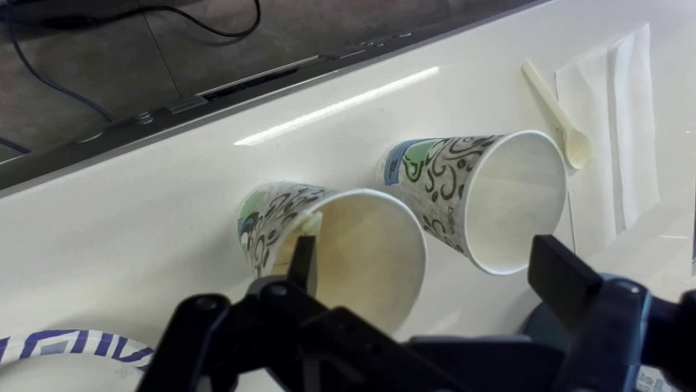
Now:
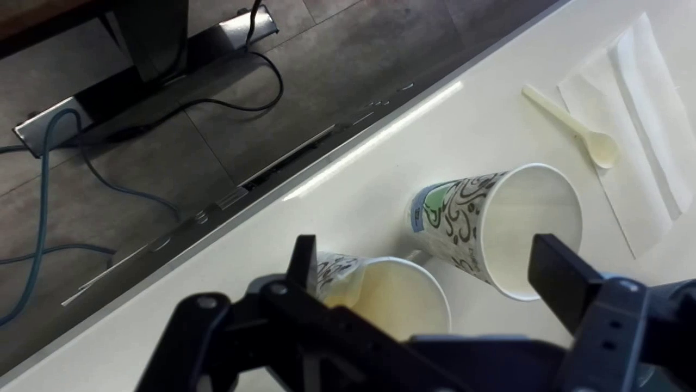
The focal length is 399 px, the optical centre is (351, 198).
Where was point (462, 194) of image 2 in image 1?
[452, 149]
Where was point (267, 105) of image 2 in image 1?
[239, 33]
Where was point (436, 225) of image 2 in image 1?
[414, 179]
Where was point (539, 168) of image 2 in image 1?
[540, 137]
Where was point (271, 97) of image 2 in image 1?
[245, 26]
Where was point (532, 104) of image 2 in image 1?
[527, 84]
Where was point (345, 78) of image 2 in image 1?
[327, 27]
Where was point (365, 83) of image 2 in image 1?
[347, 38]
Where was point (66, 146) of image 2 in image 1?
out of view
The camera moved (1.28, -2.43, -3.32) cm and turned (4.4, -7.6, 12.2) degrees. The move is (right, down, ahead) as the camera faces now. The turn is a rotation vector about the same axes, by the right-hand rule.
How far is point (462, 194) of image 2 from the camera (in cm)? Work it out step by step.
Match in image 1: (452, 149)
Lens distortion: small
Corrected for the turn = (452, 149) rotated by (-4.4, 7.6, -12.2) degrees = (499, 152)
Disparity in y = 152 - 194 = -42 px
Pixels from centre = 152 - 198 = -46 px
Depth = (focal length * move down - pixels from centre * move ahead) / disparity = (399 * (-2.43) - (-46) * (-3.32)) / (-42) = (-969.57 - 152.72) / (-42) = -1122.29 / (-42) = 26.7 cm
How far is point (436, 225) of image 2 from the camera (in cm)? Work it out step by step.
Match in image 1: (414, 179)
Lens distortion: small
Corrected for the turn = (414, 179) rotated by (-4.4, 7.6, -12.2) degrees = (467, 190)
Disparity in y = 190 - 225 = -35 px
Pixels from centre = 190 - 198 = -8 px
Depth = (focal length * move down - pixels from centre * move ahead) / disparity = (399 * (-2.43) - (-8) * (-3.32)) / (-35) = (-969.57 - 26.56) / (-35) = -996.13 / (-35) = 28.5 cm
